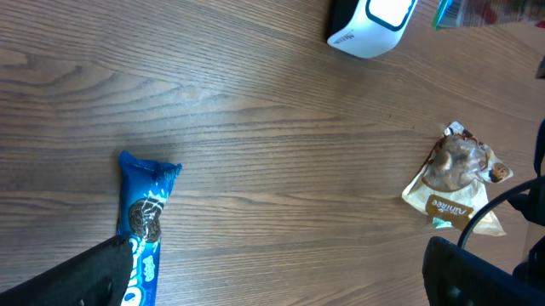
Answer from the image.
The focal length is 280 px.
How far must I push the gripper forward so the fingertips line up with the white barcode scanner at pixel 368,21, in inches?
That'd be 12.1 in.

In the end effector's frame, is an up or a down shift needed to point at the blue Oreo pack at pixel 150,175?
Move the gripper down.

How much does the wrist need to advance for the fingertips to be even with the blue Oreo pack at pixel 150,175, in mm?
Approximately 165 mm.

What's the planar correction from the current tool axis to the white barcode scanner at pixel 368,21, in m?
Shift 0.117 m right and 0.070 m up.

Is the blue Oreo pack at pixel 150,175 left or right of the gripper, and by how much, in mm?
122 mm left.

